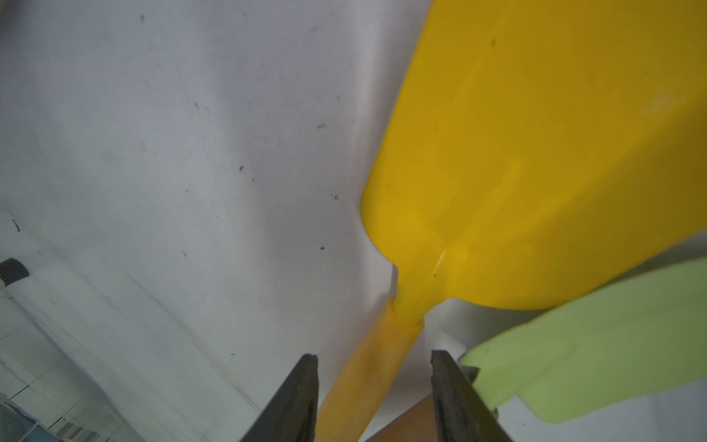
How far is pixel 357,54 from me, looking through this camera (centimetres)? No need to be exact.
7 cm

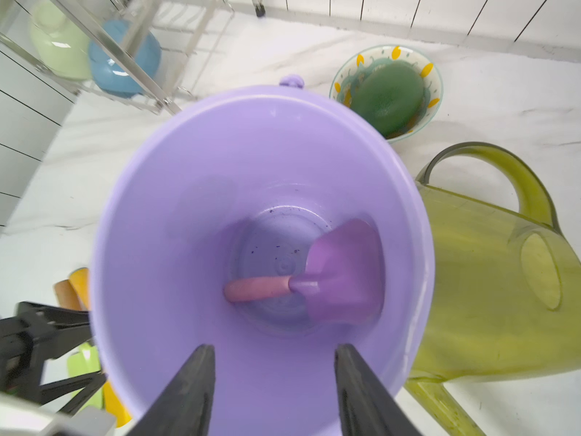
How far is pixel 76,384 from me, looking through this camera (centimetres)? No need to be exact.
20 cm

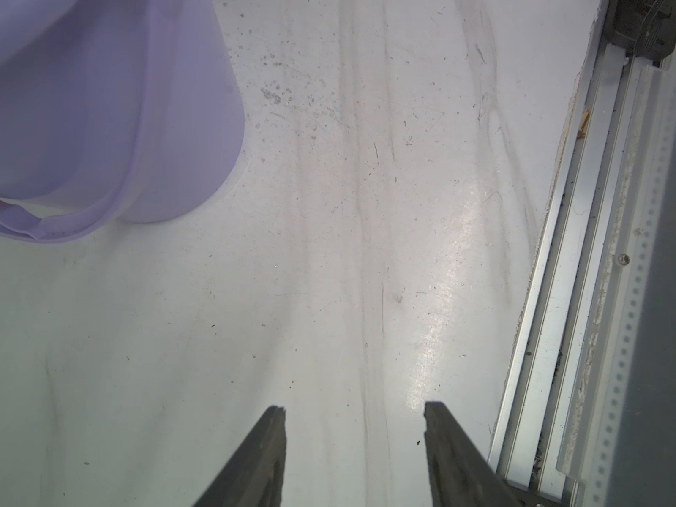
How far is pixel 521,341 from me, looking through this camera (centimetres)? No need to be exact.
25 cm

